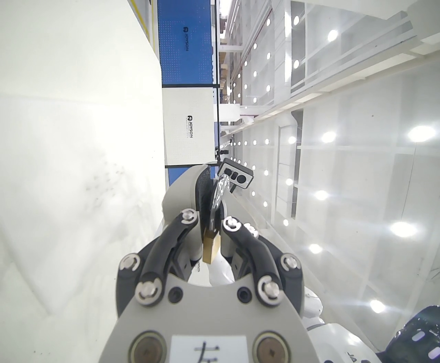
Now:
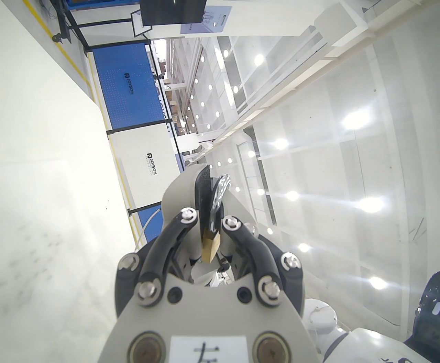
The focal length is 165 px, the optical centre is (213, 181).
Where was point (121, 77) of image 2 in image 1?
[180, 30]
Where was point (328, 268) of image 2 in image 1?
[332, 275]
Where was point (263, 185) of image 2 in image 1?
[294, 176]
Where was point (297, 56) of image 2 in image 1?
[377, 42]
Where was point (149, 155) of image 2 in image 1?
[189, 117]
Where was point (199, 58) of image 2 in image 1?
[265, 20]
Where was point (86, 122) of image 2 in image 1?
[150, 77]
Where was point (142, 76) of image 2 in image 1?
[200, 32]
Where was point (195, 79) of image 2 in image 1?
[254, 44]
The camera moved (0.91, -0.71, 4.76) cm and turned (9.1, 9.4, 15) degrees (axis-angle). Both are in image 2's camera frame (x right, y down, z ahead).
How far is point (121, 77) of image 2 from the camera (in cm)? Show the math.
In image 1: (180, 30)
Lens distortion: too large to triangulate
Depth by eye ≈ 262.3 cm
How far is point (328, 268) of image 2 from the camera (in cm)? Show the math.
In image 1: (332, 275)
Lens distortion: too large to triangulate
Depth by eye ≈ 480.4 cm
